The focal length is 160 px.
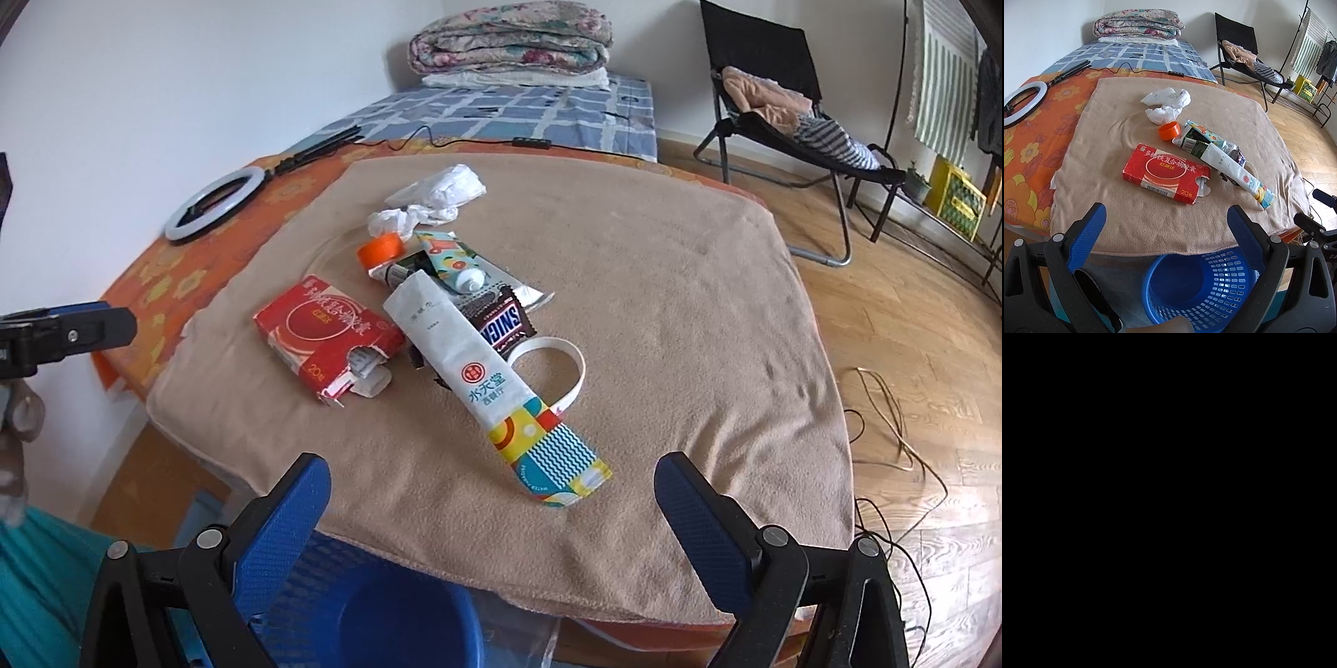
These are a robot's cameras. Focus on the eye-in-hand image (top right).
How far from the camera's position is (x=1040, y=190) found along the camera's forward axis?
0.747ft

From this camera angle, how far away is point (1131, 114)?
371mm

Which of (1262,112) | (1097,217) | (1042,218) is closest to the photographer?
(1097,217)

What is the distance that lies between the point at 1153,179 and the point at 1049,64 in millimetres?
1003

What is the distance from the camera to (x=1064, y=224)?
204 millimetres

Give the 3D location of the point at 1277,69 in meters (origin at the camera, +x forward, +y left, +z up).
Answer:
(1.416, -1.416, 1.250)

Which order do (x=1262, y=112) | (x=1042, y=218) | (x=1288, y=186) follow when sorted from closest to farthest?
(x=1042, y=218)
(x=1288, y=186)
(x=1262, y=112)

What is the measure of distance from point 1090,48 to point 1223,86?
3.210ft

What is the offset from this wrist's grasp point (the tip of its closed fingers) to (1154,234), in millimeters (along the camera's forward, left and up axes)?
(98, 19, -76)

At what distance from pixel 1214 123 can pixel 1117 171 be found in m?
0.290

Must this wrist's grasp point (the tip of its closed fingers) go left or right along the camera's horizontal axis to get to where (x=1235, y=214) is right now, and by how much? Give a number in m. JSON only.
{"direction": "right", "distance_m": 0.052}

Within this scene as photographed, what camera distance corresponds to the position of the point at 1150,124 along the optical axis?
1.189ft

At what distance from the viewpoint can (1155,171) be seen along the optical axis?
0.271 metres

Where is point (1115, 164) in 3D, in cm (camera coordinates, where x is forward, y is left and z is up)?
(28.5, 10.4, 0.4)

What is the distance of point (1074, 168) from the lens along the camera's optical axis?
10.24 inches

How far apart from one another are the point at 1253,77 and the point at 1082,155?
46.15 inches

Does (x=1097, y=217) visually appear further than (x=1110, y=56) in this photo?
No

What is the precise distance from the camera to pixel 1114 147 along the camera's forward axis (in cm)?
30.6

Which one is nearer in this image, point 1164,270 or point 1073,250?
point 1073,250

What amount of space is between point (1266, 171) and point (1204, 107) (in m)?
0.264

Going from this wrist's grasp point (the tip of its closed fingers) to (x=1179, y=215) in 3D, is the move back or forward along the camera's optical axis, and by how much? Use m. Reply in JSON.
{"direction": "forward", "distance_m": 0.127}

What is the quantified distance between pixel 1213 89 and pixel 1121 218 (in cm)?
53.7

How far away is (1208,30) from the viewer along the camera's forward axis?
4.017 feet

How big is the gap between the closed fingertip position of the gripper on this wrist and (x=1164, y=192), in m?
0.128

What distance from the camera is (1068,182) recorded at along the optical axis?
9.57 inches

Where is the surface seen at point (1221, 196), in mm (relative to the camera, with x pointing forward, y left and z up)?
(295, -100, -59)

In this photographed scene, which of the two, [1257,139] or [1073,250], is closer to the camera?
[1073,250]
